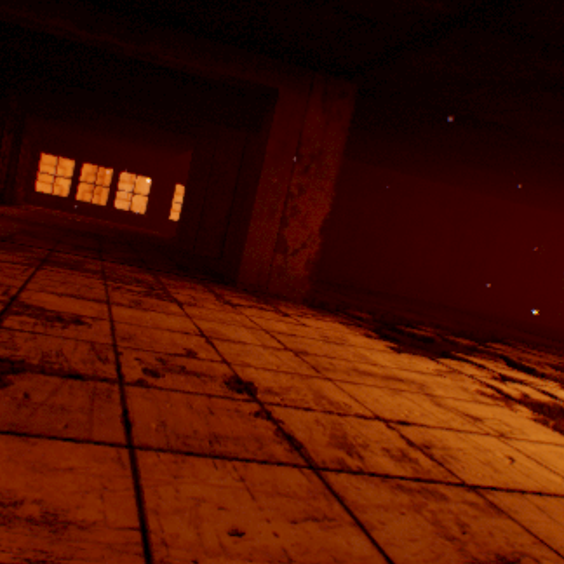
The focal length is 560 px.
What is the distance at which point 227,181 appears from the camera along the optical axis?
11385 mm

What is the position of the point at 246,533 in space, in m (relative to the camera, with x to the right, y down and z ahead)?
(-0.09, 0.56, 1.25)

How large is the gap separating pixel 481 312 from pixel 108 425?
42.9 ft

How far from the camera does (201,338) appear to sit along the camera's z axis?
10.5 feet

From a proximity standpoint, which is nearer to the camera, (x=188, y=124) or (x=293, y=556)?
(x=293, y=556)

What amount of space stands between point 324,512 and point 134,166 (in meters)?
20.2

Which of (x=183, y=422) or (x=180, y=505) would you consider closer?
(x=180, y=505)

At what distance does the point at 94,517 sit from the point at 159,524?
0.14 m

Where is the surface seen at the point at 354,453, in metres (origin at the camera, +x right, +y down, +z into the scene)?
(0.23, 0.58, 1.95)

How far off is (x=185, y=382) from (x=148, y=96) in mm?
8449

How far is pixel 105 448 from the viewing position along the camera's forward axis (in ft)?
4.85

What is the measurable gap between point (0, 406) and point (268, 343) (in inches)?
82.9

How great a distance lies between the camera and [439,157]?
33.0 ft

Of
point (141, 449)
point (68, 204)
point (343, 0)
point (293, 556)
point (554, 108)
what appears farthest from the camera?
point (68, 204)

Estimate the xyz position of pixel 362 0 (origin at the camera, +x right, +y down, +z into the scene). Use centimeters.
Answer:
(62, -225, 448)

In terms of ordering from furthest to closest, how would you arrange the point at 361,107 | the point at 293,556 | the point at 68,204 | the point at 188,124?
the point at 68,204
the point at 188,124
the point at 361,107
the point at 293,556

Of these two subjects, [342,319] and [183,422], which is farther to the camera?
[342,319]

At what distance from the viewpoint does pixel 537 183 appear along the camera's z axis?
10.7m

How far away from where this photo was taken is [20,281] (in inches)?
143

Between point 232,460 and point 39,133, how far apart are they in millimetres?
19465

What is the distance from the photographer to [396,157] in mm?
10852

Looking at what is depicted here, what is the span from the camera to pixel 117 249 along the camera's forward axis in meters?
8.08

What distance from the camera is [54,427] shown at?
1.52 meters
